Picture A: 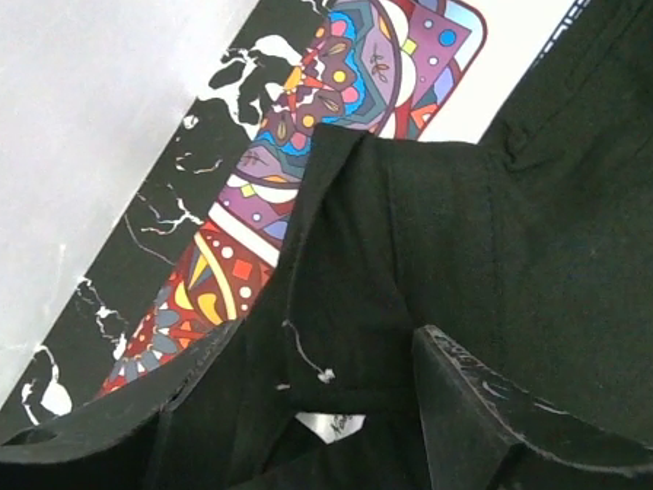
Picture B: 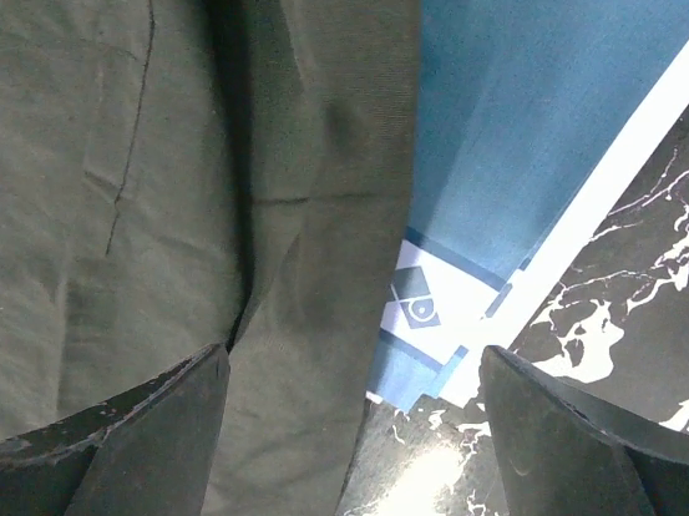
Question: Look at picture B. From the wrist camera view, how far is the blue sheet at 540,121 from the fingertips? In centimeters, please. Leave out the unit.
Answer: 10.4

